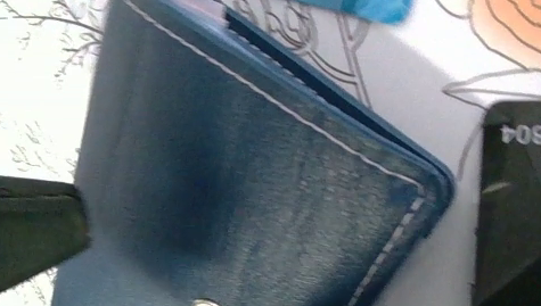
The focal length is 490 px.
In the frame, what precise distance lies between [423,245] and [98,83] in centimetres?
7.2

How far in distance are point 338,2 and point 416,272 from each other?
5.1cm

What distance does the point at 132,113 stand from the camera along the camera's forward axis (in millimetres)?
100

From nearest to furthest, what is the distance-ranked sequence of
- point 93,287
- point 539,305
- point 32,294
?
point 539,305 → point 93,287 → point 32,294

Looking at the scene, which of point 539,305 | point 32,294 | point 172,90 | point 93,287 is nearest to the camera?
point 539,305

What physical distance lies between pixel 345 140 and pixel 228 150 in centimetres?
2.3

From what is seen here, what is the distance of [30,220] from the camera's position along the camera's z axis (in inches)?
3.35

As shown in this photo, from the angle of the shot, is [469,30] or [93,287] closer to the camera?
[469,30]

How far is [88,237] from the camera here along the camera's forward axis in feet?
0.309

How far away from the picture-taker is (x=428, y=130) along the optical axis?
8.2 centimetres

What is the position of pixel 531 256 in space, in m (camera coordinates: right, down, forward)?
(0.041, 0.016, 0.072)

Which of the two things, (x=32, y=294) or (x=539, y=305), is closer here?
(x=539, y=305)

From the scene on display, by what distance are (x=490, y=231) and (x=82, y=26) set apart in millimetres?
121

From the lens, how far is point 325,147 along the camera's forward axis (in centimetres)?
8.0

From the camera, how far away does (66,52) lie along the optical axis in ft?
0.496

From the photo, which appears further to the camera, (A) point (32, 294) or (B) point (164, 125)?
(A) point (32, 294)

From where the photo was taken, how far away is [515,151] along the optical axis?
72 millimetres

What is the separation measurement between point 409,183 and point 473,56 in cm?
2.2

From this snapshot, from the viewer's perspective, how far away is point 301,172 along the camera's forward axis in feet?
0.274

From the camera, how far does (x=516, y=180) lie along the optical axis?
73 millimetres

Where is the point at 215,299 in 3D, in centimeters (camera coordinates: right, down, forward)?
(-1.1, 3.0, 10.0)

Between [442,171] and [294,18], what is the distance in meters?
0.041

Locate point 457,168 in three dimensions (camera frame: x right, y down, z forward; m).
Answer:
(0.031, 0.003, 0.079)
